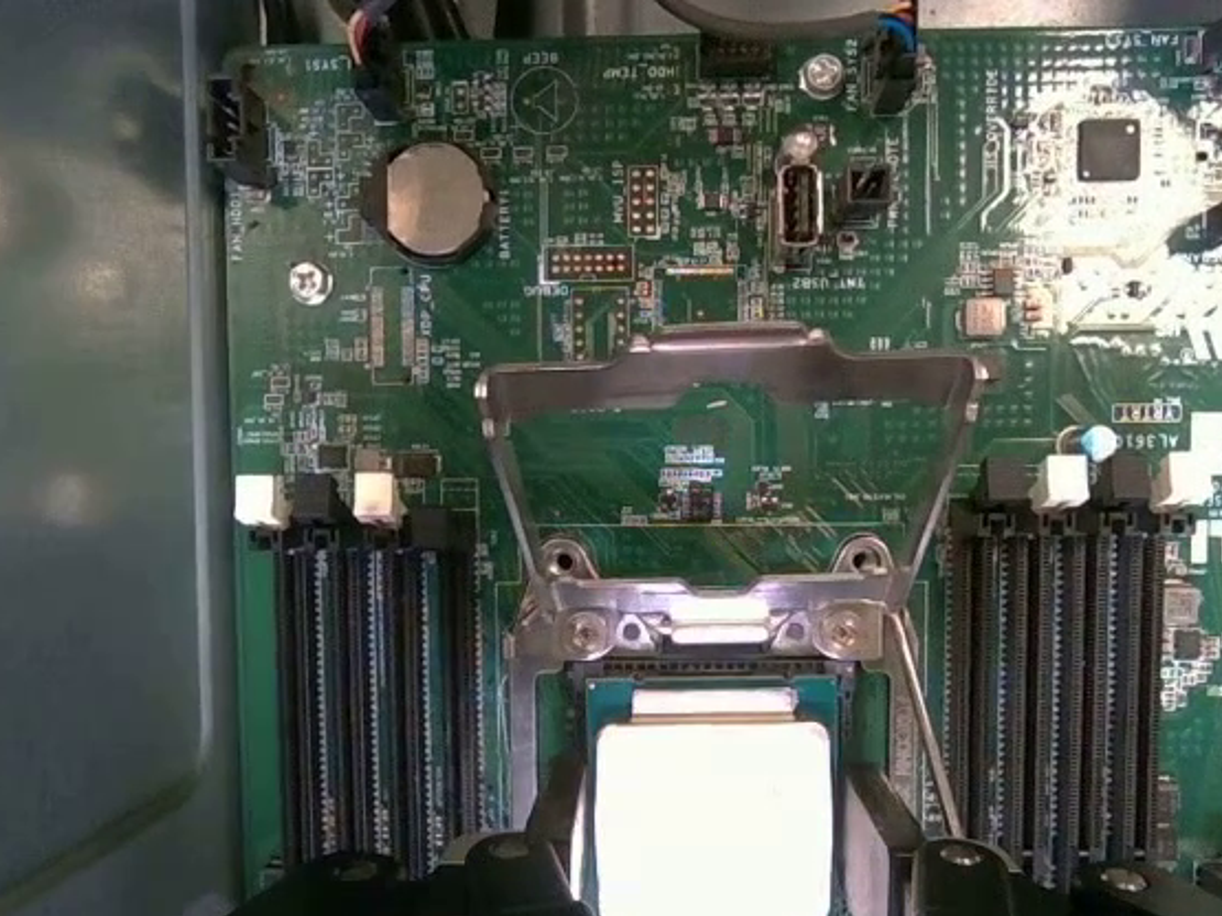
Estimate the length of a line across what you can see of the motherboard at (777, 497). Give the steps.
True span ≈ 13.7 cm
Edges: (777, 47), (777, 831)
Span in pixels = 831 − 47 = 784 px
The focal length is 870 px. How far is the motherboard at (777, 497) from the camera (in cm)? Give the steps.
Distance from the camera = focal length × true span ÷ span in pixels = 870 × 13.7 ÷ 784 = 15.2 cm
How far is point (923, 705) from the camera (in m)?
0.148
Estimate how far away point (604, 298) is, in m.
0.159
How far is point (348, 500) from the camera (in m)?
0.163
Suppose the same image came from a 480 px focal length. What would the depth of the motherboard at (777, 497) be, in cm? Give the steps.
Distance from the camera = focal length × true span ÷ span in pixels = 480 × 13.7 ÷ 784 = 8.4 cm
